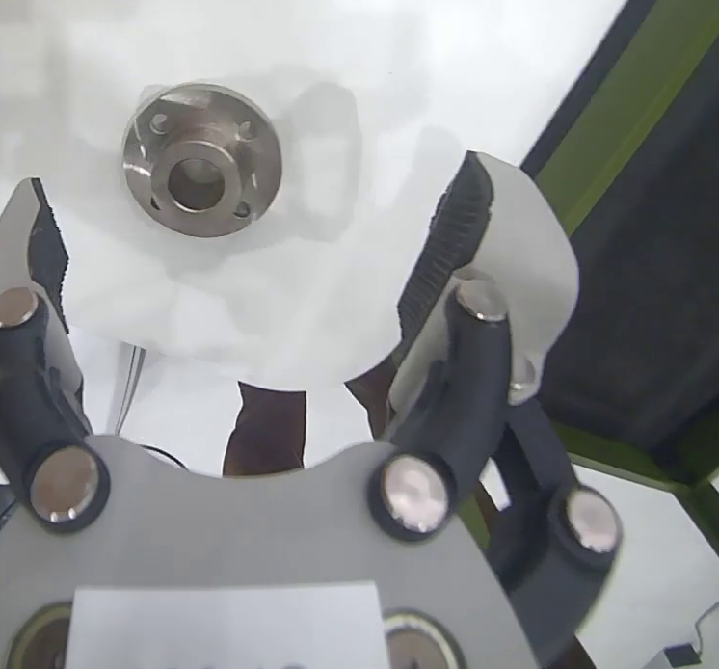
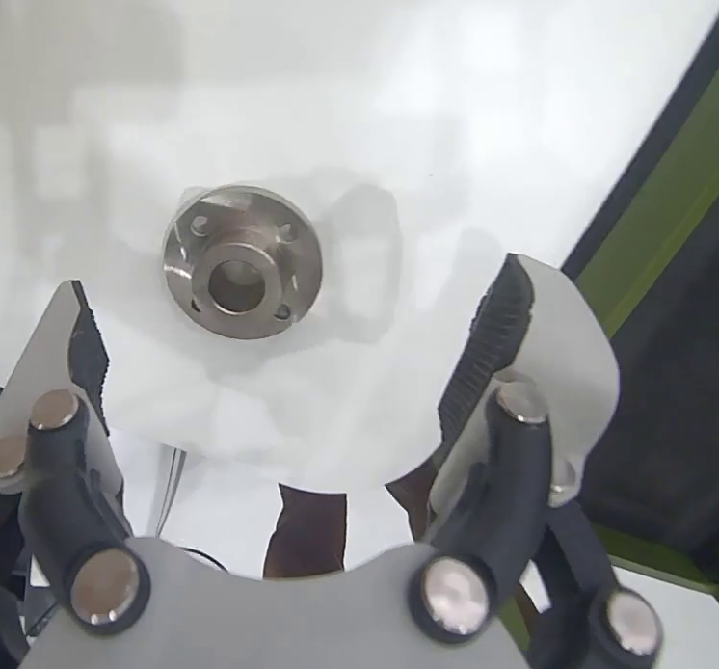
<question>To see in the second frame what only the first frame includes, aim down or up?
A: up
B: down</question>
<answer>B</answer>
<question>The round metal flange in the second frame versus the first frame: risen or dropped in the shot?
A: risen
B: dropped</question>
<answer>B</answer>
